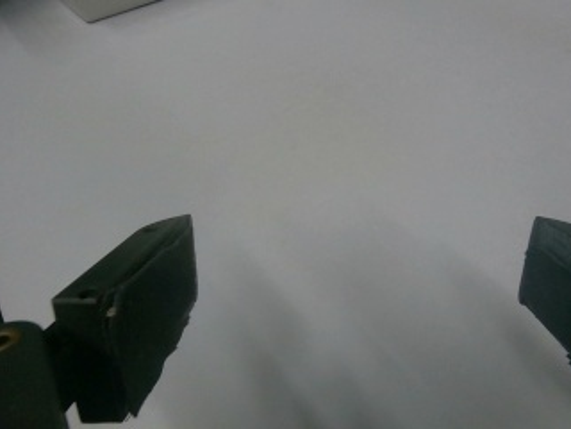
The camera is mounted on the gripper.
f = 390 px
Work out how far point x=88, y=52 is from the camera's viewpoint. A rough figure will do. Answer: 13in
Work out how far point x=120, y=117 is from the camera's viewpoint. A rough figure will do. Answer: 10in
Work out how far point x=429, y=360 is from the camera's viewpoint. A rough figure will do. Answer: 5in
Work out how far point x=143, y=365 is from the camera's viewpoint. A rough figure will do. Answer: 3in
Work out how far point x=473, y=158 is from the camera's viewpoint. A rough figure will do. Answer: 8in
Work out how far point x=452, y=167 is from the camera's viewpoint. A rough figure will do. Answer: 7in
